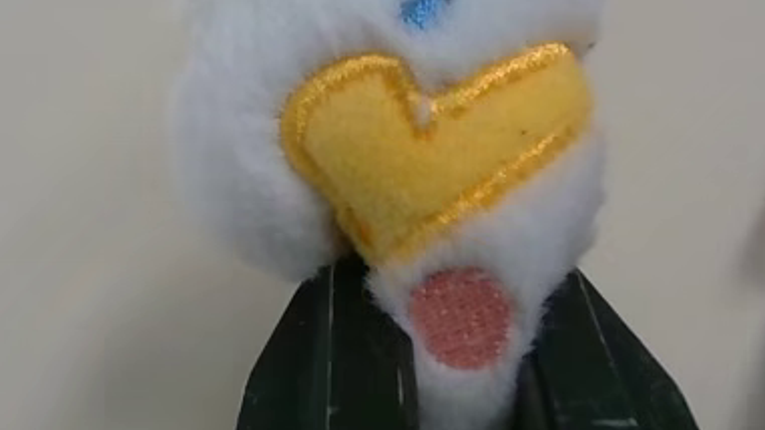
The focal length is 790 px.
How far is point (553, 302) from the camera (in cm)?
7.6
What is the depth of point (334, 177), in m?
0.074
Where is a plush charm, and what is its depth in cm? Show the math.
Location: (382, 97)
Edges: (180, 162), (593, 222)
Span in the image = √((593 − 180)² + (222 − 162)²) = 417 px
Real span ≈ 4.2 cm
Depth = focal length × real span ÷ span in the image = 790 × 4.2 ÷ 417 = 8.0 cm
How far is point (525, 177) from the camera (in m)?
0.073
